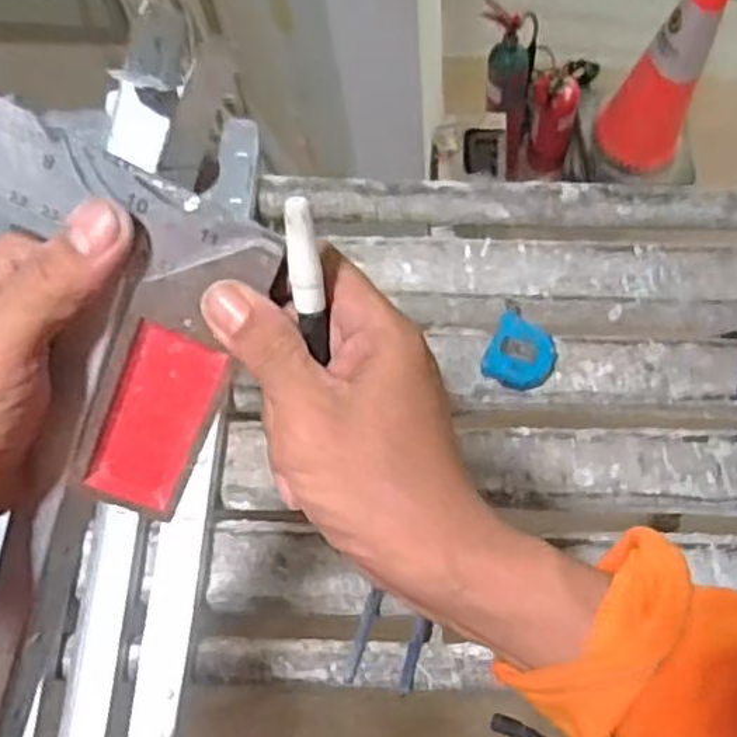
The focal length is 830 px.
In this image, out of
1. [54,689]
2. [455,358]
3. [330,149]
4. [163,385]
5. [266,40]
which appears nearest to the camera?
[163,385]

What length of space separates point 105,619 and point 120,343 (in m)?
0.471

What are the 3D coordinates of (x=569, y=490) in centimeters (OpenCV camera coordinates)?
(18.4, 11.2, 73.6)

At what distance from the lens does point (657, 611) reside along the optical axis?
0.264 meters

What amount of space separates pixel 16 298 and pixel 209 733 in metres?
1.928

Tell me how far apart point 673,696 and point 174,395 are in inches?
8.48

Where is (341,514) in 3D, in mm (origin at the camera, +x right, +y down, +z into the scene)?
(-9, 51, 282)

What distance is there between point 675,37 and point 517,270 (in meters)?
1.866

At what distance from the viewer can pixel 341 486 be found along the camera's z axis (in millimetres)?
279

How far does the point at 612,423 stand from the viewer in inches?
30.96

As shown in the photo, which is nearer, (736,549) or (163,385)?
(163,385)

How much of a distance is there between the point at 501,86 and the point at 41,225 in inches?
92.02

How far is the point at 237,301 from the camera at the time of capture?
12.14 inches

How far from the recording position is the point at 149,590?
0.726 m

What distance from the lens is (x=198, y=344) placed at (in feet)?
1.060

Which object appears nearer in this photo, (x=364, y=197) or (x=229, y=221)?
(x=229, y=221)

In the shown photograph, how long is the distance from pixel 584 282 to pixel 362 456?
23.42 inches

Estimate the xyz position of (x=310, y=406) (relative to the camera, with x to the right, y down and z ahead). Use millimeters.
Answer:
(-18, 14, 282)

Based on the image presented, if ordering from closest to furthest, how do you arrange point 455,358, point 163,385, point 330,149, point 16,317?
point 16,317, point 163,385, point 455,358, point 330,149

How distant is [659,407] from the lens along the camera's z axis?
2.528 feet

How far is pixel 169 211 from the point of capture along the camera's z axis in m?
0.312

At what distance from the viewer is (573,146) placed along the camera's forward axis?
9.164 feet

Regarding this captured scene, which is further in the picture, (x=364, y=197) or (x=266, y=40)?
(x=266, y=40)
